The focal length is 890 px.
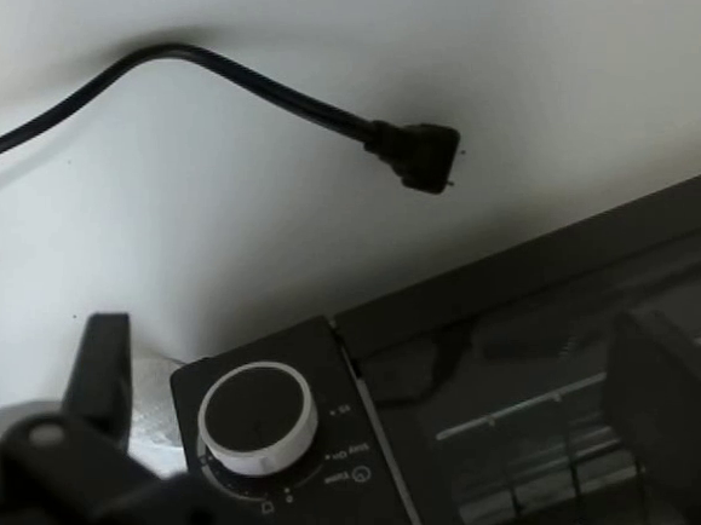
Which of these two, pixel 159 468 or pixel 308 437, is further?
pixel 159 468

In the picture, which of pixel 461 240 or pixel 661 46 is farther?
pixel 461 240

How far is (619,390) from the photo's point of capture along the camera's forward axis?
0.549 ft

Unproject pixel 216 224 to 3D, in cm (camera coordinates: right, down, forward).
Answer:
(-5.4, -1.5, 35.5)

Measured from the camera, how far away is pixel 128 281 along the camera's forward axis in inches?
14.16

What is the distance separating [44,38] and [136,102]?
0.040 meters

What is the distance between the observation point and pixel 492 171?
37.6cm

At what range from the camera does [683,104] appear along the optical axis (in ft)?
1.257

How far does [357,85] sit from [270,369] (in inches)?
4.39

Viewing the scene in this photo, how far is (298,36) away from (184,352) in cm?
14.9

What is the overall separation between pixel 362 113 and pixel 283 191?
4.4 centimetres

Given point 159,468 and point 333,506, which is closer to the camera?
point 333,506

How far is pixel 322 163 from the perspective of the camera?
1.157 ft

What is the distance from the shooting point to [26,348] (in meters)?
0.365

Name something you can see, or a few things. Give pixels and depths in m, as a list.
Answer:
- bottom knob (256, 417): 0.310 m

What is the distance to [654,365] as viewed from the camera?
6.07 inches

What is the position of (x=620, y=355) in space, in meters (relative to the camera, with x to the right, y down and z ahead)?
(0.047, 0.016, 0.168)

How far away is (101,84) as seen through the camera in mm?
306
